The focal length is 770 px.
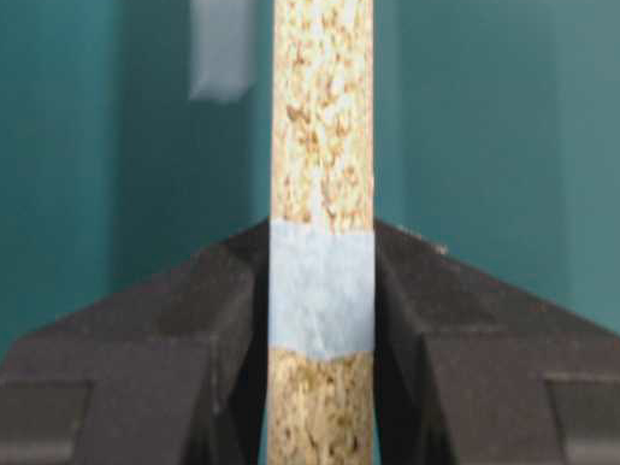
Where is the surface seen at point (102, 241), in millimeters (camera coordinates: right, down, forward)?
(-64, 3, 236)

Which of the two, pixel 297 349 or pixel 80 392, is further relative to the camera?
pixel 297 349

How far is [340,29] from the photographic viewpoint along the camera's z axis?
128mm

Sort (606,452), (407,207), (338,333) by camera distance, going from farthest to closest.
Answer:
(407,207)
(338,333)
(606,452)

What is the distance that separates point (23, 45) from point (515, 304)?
0.204 meters

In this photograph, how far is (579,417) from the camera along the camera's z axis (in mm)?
72

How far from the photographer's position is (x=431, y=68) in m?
0.211

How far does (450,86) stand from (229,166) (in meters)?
0.067

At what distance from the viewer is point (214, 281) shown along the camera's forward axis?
0.106 meters

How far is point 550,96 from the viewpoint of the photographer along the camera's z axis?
20.1 centimetres

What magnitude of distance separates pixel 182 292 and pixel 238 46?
13.9 cm

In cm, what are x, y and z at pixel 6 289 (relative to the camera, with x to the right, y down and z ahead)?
(-9.8, 1.8, 24.5)

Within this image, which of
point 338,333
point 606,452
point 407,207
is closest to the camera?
point 606,452

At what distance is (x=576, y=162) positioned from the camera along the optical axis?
19.9 cm

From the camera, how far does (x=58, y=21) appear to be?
0.799ft

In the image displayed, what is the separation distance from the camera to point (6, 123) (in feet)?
0.810

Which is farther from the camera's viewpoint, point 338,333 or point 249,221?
point 249,221

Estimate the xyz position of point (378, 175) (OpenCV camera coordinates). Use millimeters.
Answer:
(19, -16, 215)

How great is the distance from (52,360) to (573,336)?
0.056 m

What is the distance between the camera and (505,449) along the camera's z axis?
6.8cm

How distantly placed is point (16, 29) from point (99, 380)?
0.203m

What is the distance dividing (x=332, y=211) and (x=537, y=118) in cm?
10.0

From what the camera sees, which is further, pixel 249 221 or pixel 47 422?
pixel 249 221
